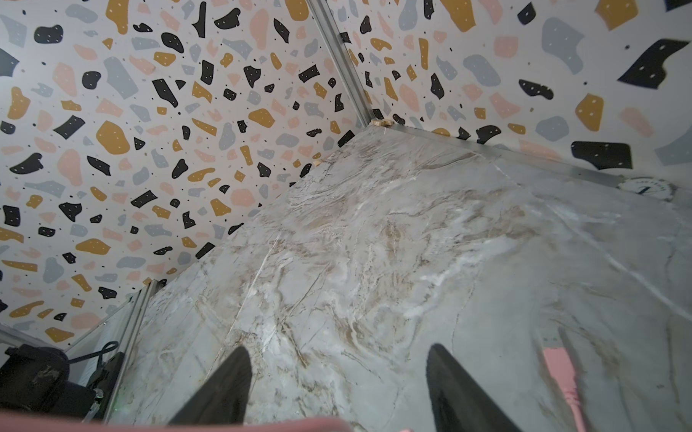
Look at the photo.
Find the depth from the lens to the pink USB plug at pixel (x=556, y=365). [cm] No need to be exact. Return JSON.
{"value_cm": 20}
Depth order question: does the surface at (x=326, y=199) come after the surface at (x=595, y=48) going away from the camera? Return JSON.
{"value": true}
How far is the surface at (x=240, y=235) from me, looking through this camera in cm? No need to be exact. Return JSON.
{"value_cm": 61}
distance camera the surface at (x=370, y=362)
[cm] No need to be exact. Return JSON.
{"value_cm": 27}
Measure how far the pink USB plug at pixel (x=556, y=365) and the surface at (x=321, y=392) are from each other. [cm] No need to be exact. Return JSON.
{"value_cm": 21}
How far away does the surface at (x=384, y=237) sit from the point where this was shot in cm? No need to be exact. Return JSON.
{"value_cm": 38}
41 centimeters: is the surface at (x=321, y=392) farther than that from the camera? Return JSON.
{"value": false}
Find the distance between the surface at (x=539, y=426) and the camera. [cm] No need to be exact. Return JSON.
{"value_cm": 19}
